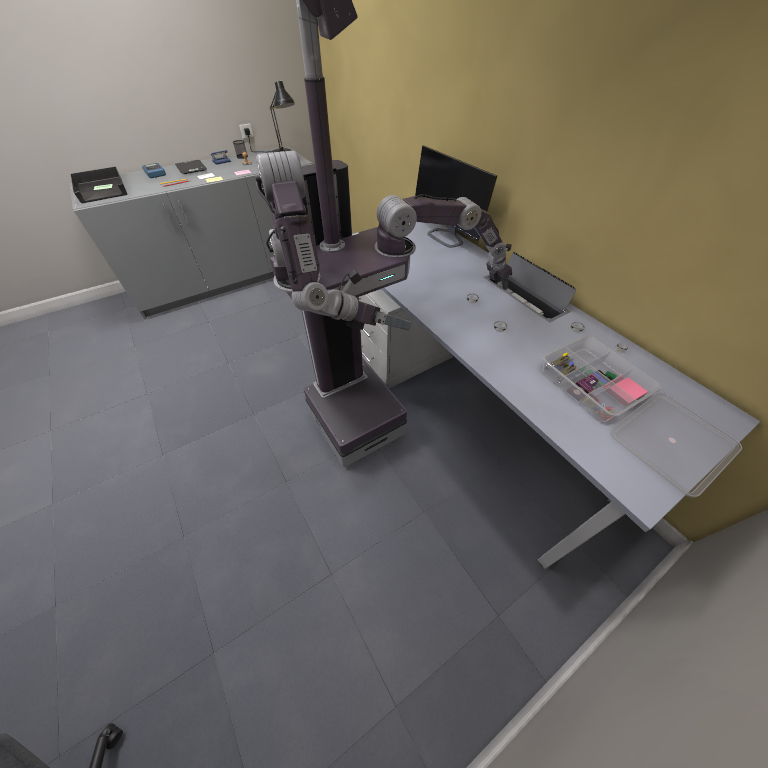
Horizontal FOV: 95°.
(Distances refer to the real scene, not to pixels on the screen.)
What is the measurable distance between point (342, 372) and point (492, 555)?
1106 millimetres

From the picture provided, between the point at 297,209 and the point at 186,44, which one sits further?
the point at 186,44

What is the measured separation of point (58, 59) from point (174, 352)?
5.531 feet

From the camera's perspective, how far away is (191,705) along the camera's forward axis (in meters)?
1.23

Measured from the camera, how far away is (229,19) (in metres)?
2.18

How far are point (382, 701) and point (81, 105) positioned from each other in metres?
3.43

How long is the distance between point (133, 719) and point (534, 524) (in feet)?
5.63

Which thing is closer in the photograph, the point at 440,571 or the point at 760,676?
the point at 760,676

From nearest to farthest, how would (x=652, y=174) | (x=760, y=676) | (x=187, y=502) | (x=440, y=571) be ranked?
(x=760, y=676) < (x=652, y=174) < (x=440, y=571) < (x=187, y=502)

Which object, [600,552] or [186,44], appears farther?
[186,44]

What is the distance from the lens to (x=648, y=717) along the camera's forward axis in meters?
0.72

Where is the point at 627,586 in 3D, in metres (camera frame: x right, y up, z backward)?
(1.038, -0.863, -1.481)

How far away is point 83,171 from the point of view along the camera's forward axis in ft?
7.42

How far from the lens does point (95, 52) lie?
1.98 meters

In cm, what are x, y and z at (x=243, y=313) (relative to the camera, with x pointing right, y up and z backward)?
(-107.5, 54.0, -266.0)

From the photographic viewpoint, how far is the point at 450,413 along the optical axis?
6.774 ft

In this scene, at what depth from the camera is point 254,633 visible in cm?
136.4

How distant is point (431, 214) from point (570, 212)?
624mm

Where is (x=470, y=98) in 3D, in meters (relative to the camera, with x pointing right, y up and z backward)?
(0.384, 1.268, -1.544)

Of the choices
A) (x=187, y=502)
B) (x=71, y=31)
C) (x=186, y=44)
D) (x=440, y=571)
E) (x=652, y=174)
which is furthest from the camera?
(x=186, y=44)

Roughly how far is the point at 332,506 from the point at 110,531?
1023 mm

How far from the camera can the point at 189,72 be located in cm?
223.3

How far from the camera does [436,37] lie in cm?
156.4
